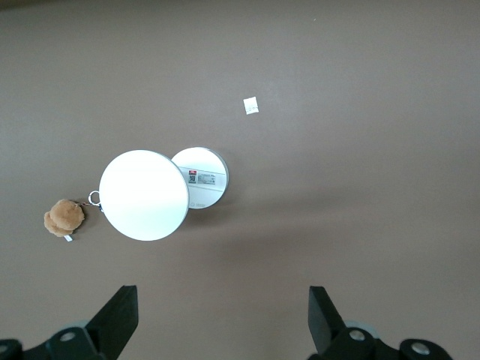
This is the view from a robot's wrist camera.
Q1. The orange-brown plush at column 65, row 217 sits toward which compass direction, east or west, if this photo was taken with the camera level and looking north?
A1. west

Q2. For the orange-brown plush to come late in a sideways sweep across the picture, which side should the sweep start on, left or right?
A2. right

